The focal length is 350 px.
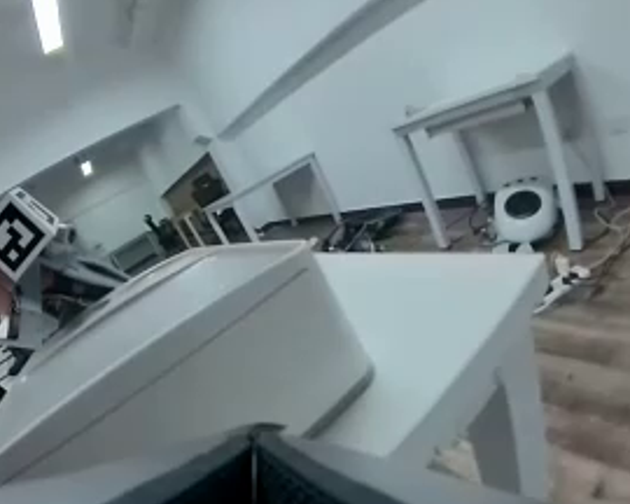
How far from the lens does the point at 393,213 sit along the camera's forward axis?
2703mm

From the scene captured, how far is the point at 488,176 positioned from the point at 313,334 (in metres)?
2.297

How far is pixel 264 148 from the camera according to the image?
12.564ft

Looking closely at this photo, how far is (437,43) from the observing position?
186.5 centimetres

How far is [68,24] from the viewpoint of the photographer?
9.058 ft

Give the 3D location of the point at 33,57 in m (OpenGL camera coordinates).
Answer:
(-3.132, 2.304, -2.971)

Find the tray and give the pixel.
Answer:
(185, 346)

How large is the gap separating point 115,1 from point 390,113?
3.126m

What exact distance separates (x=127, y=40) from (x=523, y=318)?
4901 mm

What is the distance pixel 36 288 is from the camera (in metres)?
0.281

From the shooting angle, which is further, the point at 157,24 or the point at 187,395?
the point at 157,24

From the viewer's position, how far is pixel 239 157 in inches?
172.53

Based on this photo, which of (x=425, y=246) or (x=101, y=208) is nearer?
(x=425, y=246)

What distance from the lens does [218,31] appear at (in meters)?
3.029

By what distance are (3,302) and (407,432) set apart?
1.293 ft

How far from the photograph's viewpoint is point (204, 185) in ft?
15.867

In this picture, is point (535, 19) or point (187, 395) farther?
point (535, 19)

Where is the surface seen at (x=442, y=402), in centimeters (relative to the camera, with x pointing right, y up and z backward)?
(6.2, -7.1, -15.9)
